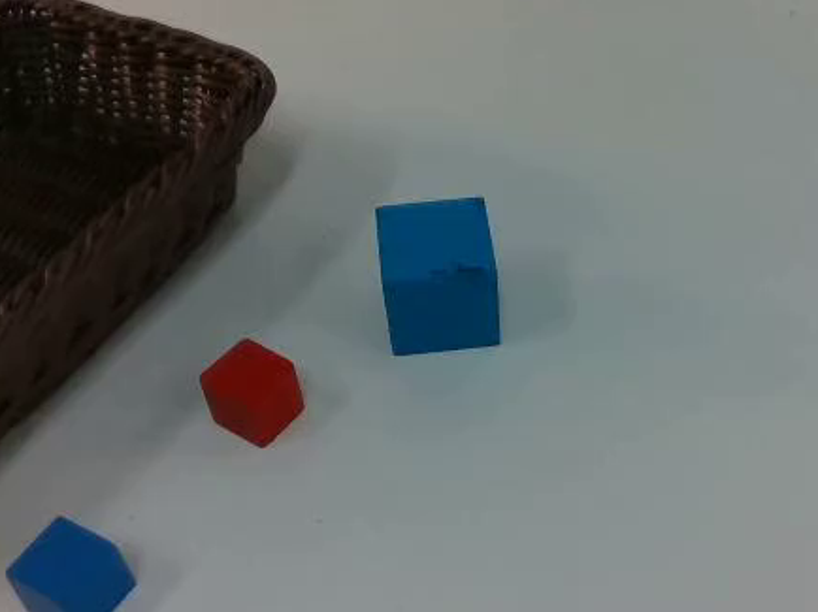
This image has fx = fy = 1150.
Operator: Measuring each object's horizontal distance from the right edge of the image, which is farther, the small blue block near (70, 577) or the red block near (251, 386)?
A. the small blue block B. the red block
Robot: A
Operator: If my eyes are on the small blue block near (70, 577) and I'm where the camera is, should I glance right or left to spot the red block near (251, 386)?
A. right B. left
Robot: A
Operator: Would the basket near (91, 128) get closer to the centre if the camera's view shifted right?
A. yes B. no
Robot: B
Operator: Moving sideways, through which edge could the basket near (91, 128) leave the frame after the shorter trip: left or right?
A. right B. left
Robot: B
